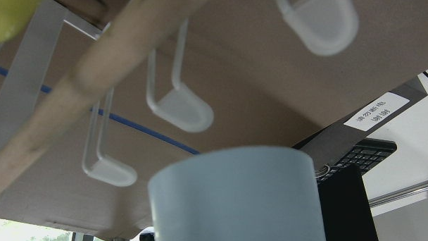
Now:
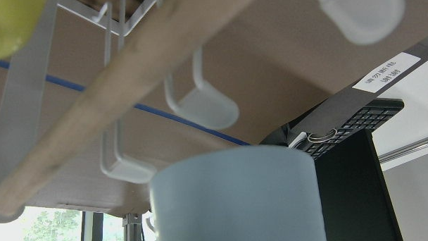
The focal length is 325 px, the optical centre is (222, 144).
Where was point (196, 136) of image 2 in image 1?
hidden
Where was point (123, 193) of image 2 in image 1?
[112, 215]
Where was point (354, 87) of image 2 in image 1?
[345, 123]
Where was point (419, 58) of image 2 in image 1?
[407, 100]
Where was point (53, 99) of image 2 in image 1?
hidden
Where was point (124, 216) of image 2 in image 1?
[111, 240]
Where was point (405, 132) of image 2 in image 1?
[398, 176]
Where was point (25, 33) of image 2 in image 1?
[19, 20]
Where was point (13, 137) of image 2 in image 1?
[3, 132]
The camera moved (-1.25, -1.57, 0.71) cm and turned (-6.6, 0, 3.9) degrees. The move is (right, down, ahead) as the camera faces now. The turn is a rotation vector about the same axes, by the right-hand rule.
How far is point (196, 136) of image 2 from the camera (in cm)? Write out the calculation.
Match in image 1: hidden, so can't triangulate
Estimated depth: about 47.3 cm
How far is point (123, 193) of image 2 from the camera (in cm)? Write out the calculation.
Match in image 1: (112, 215)
Lens distortion: small
Without the rotation = (112, 215) rotated by (6.6, 0, -3.9) degrees = (118, 184)
Parallax in y = 184 - 193 = -9 px, too small to triangulate
Estimated depth: about 63.5 cm
